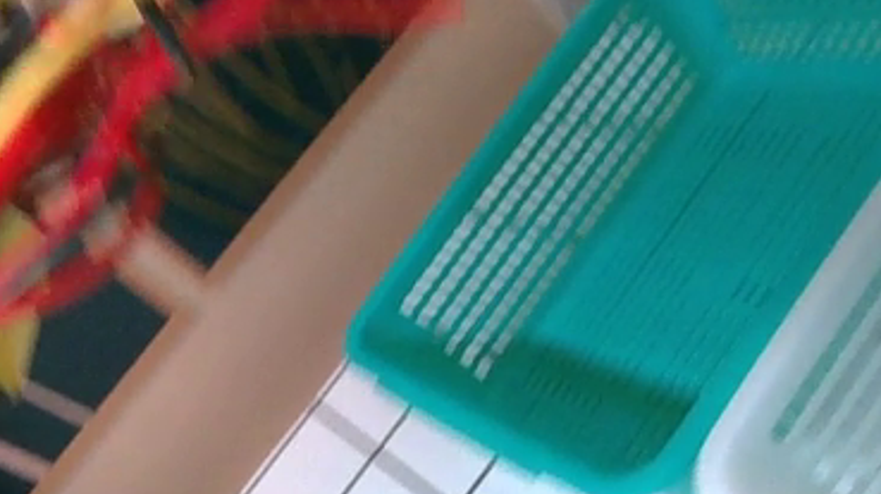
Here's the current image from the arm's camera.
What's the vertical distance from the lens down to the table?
Around 415 mm
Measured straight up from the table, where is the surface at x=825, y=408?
Around 76 mm
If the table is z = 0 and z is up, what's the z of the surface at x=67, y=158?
Around 378 mm
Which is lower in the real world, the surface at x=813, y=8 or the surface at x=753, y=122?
The surface at x=753, y=122
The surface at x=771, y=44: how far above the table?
Around 21 mm
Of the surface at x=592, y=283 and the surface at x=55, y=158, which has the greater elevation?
The surface at x=55, y=158
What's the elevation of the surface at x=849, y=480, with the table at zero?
Around 43 mm
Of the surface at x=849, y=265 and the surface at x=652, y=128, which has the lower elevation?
The surface at x=652, y=128
